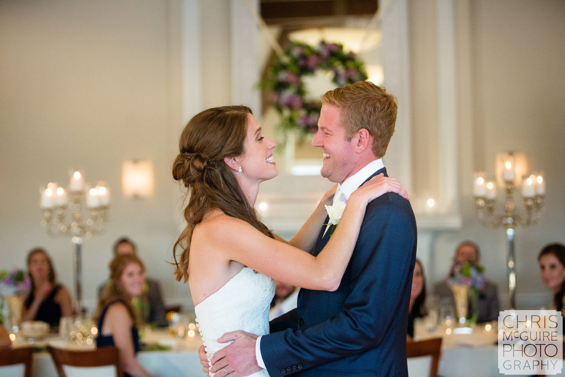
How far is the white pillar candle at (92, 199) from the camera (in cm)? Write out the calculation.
Edges: (91, 188), (93, 208)
Real size ≈ 17.0 cm
Size in pixels = √((93 - 91)² + (208 - 188)²) = 20 px
Focal length ≈ 610 px
Depth = focal length × real size / size in pixels = 610 × 17.0 / 20 = 518.5 cm
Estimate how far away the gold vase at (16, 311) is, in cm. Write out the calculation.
Edges: (10, 294), (16, 332)
Real size ≈ 33.1 cm
Size in pixels = √((16 - 10)² + (332 - 294)²) = 38 px
Depth = focal length × real size / size in pixels = 610 × 33.1 / 38 = 531.3 cm
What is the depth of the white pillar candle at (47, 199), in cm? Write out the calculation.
Edges: (47, 188), (46, 209)
Real size ≈ 18.1 cm
Size in pixels = √((47 - 46)² + (209 - 188)²) = 21 px
Depth = focal length × real size / size in pixels = 610 × 18.1 / 21 = 525.8 cm
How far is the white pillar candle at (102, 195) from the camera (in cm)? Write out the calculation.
Edges: (101, 186), (105, 205)
Real size ≈ 17.1 cm
Size in pixels = √((105 - 101)² + (205 - 186)²) = 19 px
Depth = focal length × real size / size in pixels = 610 × 17.1 / 19 = 549.0 cm
